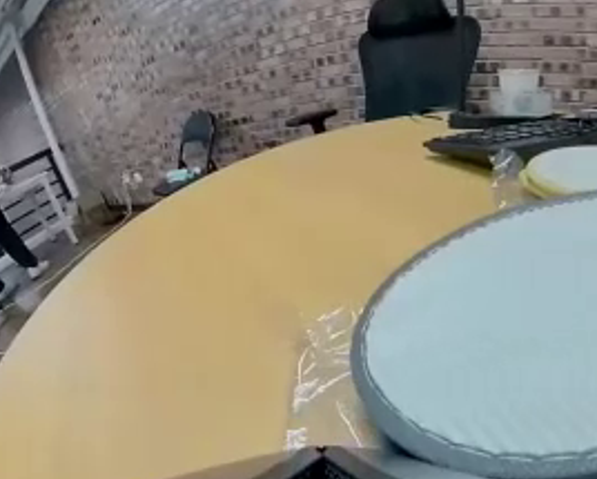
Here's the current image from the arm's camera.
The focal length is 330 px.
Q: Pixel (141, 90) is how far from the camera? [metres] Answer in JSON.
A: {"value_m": 2.62}
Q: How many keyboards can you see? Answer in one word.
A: One
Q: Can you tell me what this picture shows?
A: A yellowish table with a large round pale-blue item, some clear plastic and a black keyboard on it stands in a room with a brick wall and dark chairs.
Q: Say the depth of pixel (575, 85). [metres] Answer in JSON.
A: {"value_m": 1.19}
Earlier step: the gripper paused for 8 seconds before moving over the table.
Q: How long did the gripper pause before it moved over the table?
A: The gripper paused for 8 seconds.
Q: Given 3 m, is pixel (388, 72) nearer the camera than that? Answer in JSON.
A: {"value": true}
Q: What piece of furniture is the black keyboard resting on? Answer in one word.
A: Table
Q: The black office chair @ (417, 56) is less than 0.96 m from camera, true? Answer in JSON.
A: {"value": false}
